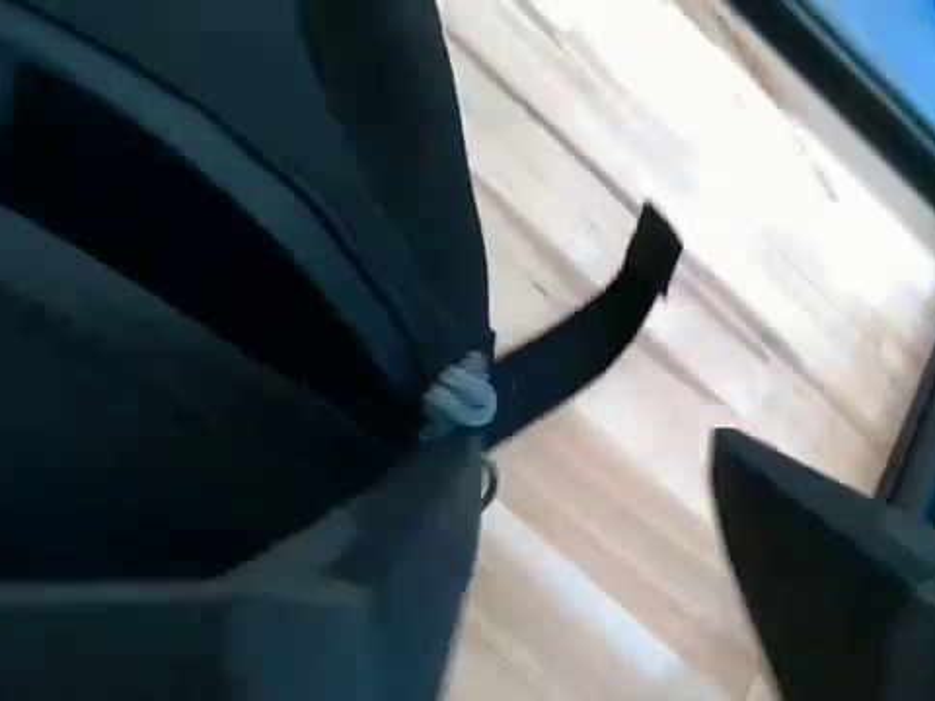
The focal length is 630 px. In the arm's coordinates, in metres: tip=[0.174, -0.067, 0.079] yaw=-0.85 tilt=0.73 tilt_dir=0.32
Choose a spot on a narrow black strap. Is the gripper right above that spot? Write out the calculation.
Narrow black strap: at (554, 367)
Spot straight below the gripper: (470, 497)
Gap right in the image ~ 0.028 m
Gap up in the image ~ 0.045 m
Image right, in the arm's axes = (cos(yaw), sin(yaw)) = (cos(-0.85), sin(-0.85)) = (0.660, -0.751)
Image up, in the arm's axes = (-sin(yaw), cos(yaw)) = (0.751, 0.660)
Move = gap right * image right + gap up * image up = 0.028 * (0.660, -0.751) + 0.045 * (0.751, 0.660) = (0.052, 0.009) m
Target = tip + move = (0.174, -0.067) + (0.052, 0.009) = (0.226, -0.058) m
Length of the move = sqrt(0.052**2 + 0.009**2) = 0.053 m
Lined up (within 0.02 m)? 0.053 >= 0.02, so no
